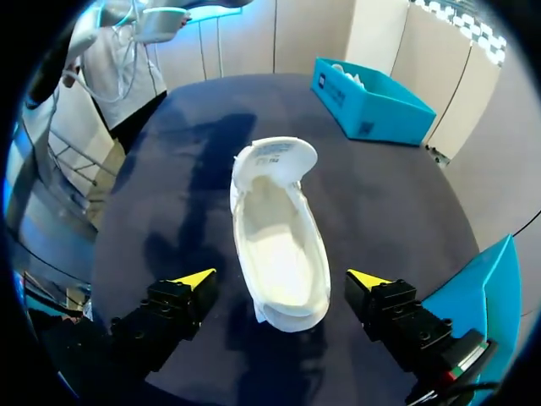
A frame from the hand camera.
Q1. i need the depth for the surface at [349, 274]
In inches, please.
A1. about 4.1 inches

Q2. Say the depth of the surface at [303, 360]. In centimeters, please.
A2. about 17.7 centimeters

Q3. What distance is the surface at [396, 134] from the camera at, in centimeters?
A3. about 40.1 centimeters

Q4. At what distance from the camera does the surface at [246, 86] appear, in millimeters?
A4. about 580 millimeters

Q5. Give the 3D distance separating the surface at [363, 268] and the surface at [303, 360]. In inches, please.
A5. about 6.6 inches

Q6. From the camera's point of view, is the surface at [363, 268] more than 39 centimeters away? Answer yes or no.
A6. no

